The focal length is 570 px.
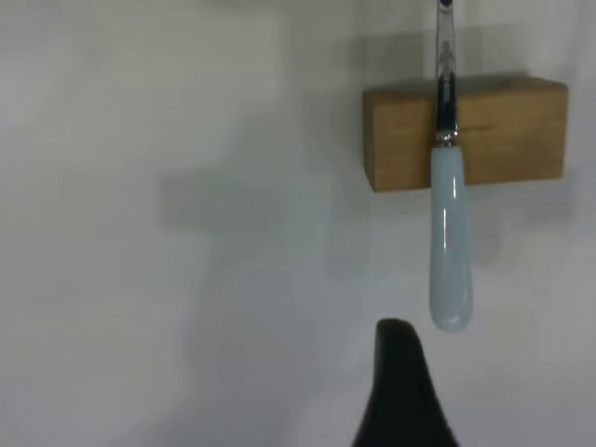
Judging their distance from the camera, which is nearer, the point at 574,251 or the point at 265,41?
the point at 265,41

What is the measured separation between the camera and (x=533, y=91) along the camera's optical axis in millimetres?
182

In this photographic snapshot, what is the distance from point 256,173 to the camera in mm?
221

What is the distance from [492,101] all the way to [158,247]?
0.14m

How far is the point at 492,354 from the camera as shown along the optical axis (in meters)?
0.25

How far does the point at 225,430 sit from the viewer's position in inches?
10.12

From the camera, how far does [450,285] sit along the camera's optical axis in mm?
180

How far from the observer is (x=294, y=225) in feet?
0.75

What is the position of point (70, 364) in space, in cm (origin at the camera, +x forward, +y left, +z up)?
(24.6, 10.0, -5.7)

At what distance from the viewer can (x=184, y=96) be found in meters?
0.21

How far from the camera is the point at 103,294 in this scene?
236 mm

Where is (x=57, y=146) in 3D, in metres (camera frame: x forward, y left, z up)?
(0.217, 0.093, 0.032)

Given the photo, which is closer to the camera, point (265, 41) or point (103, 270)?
point (265, 41)

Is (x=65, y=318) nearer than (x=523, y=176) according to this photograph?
No

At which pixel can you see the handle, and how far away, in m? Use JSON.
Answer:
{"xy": [451, 246], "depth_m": 0.179}

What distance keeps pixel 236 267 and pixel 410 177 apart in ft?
0.28

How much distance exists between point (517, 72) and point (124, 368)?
0.647 ft

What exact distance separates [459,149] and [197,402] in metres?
0.16
